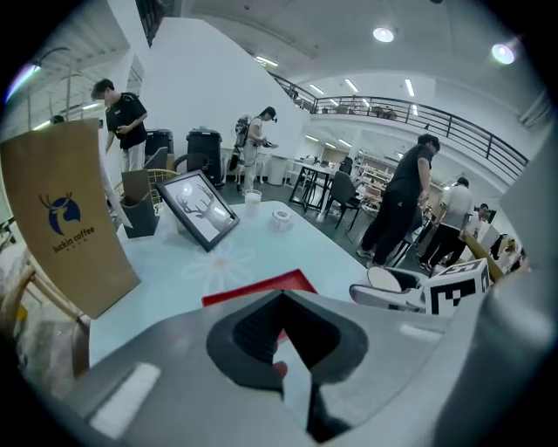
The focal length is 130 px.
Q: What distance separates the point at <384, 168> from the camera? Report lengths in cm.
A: The point at <384, 168> sits about 328.3 cm away.
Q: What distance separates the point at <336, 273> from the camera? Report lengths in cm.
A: The point at <336, 273> sits about 30.2 cm away.
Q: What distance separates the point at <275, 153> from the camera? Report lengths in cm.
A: The point at <275, 153> sits about 312.1 cm away.
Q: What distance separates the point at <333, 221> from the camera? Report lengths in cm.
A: The point at <333, 221> sits about 217.7 cm away.
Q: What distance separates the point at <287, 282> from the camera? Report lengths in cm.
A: The point at <287, 282> sits about 25.6 cm away.
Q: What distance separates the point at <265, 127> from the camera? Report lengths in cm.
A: The point at <265, 127> sits about 267.6 cm away.
